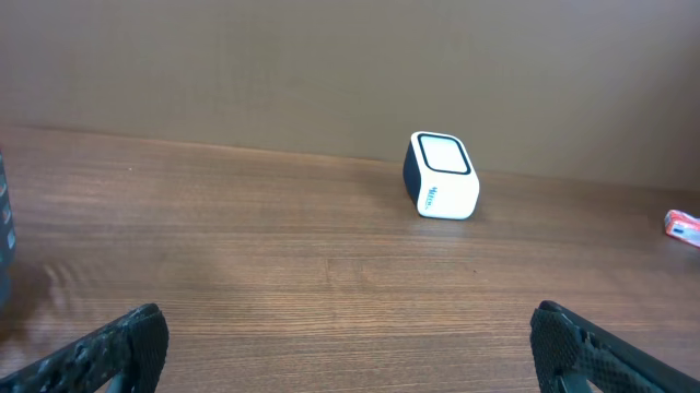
What distance separates pixel (360,298) from pixel (218,122)? [mm] Digits only.
388
camera to pixel (360,298) distance pls
[mm] Digits only.
350
Pixel (175,175) is how far from pixel (595,238)? [mm] Digits only.
629
What depth does the camera see pixel (476,133) at? [mm] Digits only.
659
Judging by depth only, is pixel (658,233) nearer to the viewer than pixel (411,282)? Answer yes or no.
no
For this image, determine the depth of pixel (175,175). [mm] Digits only.
486
